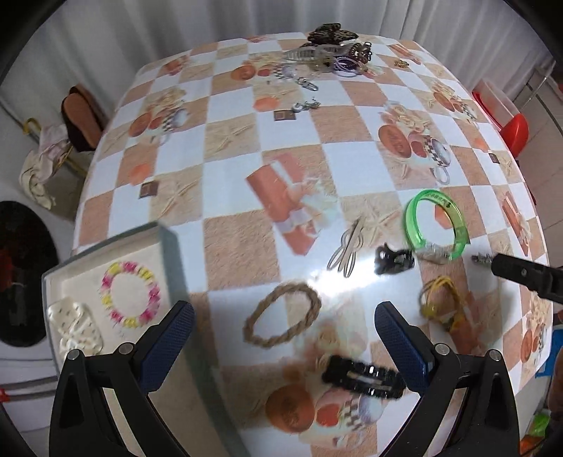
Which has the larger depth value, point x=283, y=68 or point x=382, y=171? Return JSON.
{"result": "point x=283, y=68"}
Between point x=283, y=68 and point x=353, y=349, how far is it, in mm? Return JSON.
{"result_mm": 383}
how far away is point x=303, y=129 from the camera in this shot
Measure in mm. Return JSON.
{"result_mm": 221}
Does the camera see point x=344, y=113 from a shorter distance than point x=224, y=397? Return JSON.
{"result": false}
